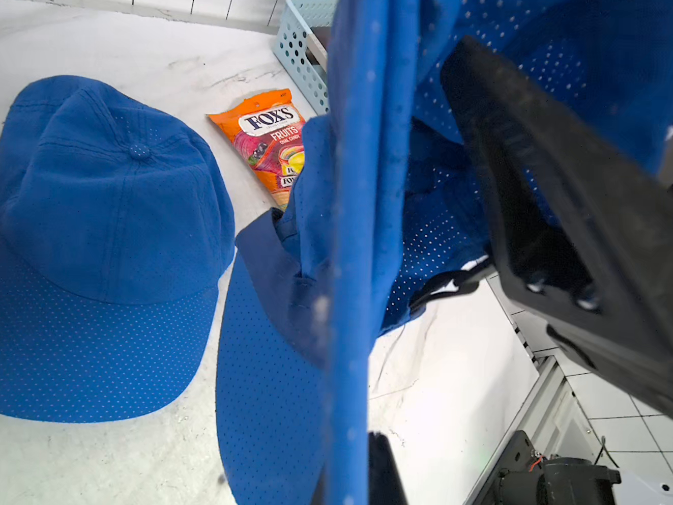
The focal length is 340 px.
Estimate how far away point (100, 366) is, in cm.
25.2
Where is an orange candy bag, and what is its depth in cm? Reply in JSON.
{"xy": [262, 125], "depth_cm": 43.6}
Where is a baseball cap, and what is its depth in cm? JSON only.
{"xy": [86, 329], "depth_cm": 25.3}
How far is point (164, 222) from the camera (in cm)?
26.9
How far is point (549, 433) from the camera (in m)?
0.568
